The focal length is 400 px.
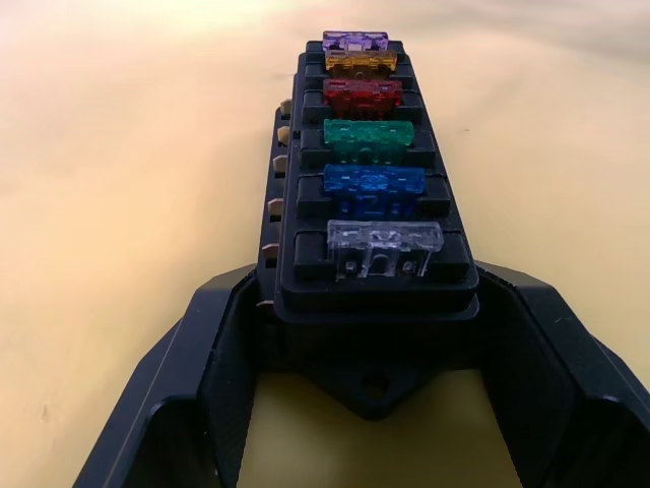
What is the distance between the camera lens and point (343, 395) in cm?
7.6

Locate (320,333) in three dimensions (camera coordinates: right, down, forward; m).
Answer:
(-0.001, 0.017, 0.074)

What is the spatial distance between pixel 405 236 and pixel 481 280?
0.075 ft

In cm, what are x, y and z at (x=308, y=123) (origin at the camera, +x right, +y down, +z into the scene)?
(-0.5, -3.4, 11.3)

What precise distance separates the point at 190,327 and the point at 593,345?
2.52 inches

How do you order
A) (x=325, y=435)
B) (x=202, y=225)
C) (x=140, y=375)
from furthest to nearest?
(x=202, y=225), (x=325, y=435), (x=140, y=375)

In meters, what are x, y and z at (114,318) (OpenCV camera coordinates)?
(-0.052, 0.019, 0.099)

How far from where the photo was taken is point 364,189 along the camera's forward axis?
0.272 feet

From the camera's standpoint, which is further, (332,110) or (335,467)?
(332,110)

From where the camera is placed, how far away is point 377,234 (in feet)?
0.235

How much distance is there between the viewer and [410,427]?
8.4 centimetres

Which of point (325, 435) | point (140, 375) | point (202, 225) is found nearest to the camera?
point (140, 375)

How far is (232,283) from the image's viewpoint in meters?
0.079

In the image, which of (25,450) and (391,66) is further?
(391,66)

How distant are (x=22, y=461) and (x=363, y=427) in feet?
0.223

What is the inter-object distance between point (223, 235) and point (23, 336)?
2.16 inches

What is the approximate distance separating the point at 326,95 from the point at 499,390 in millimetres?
85

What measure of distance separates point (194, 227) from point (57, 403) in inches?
2.23

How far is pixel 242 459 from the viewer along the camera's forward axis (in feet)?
0.262

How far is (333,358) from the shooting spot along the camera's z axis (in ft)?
0.257

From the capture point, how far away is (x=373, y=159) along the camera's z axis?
0.100m

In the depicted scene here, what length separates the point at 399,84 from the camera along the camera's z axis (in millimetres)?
117
